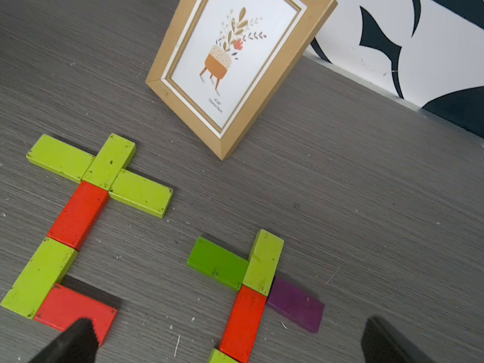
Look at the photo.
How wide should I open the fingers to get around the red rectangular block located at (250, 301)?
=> 2.9 cm.
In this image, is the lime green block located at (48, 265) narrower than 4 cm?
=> Yes.
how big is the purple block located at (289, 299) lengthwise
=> 5.9 cm.
